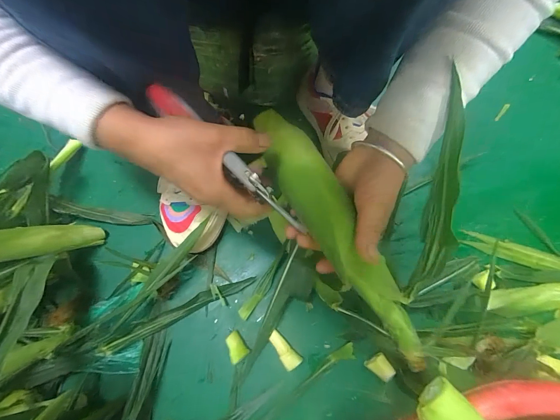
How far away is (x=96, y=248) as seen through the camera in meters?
0.46

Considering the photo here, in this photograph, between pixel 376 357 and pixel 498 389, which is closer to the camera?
pixel 498 389

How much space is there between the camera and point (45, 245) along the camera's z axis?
39.3 cm

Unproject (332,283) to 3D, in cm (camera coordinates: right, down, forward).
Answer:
(5.4, 7.5, 28.4)

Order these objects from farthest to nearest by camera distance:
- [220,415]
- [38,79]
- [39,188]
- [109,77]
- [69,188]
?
[69,188] > [39,188] > [220,415] > [109,77] > [38,79]

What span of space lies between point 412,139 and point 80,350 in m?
0.50

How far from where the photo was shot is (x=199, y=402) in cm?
37.9

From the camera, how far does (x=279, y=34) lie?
0.41 metres

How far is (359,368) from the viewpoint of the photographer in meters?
0.39

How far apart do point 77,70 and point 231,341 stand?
355mm

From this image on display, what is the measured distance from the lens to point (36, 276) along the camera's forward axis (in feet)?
1.17

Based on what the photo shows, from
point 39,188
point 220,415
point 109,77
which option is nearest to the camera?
point 109,77

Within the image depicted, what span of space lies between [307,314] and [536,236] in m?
0.39

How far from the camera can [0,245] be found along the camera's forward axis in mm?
362

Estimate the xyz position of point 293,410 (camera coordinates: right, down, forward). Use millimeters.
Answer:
(19, 273, 377)

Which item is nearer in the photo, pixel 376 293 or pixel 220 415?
pixel 376 293

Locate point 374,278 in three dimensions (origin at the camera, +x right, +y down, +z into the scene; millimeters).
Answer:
(82, 60, 241)

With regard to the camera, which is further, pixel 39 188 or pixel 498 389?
pixel 39 188

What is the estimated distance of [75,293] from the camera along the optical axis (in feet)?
1.41

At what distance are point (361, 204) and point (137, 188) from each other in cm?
40.5

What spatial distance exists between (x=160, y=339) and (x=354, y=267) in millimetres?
322

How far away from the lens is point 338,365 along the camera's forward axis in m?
0.39

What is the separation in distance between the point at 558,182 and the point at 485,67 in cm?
37.9
